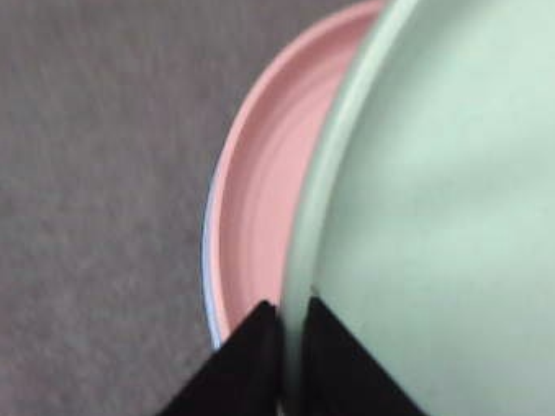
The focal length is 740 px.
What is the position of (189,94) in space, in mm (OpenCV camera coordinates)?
(-33, -43, 275)

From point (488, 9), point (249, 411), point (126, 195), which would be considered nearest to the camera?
point (249, 411)

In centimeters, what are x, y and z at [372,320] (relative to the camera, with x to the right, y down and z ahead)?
(1.8, 2.1, 13.8)

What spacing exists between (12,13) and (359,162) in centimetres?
18.2

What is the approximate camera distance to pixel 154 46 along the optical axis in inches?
10.85

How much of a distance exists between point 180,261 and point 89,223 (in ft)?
0.110

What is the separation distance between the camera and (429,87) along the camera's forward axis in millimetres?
132

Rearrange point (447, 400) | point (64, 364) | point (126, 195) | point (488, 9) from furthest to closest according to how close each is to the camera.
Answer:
point (126, 195)
point (64, 364)
point (447, 400)
point (488, 9)

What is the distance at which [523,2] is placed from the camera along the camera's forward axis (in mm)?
136

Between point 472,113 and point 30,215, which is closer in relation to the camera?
point 472,113

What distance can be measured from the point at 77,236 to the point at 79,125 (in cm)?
4.0

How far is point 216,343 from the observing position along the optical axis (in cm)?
24.9

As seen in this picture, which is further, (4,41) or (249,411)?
(4,41)

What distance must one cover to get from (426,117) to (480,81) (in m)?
0.013

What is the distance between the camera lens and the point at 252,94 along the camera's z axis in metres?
0.254

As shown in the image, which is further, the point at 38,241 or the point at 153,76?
the point at 153,76

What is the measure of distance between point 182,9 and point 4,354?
0.141 metres

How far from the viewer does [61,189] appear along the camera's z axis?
0.821 ft

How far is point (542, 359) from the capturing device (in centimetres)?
16.3

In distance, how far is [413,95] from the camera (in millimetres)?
131

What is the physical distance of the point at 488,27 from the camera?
134 millimetres

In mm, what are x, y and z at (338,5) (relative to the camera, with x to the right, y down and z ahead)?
(26, -87, 310)

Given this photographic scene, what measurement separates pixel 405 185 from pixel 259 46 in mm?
171
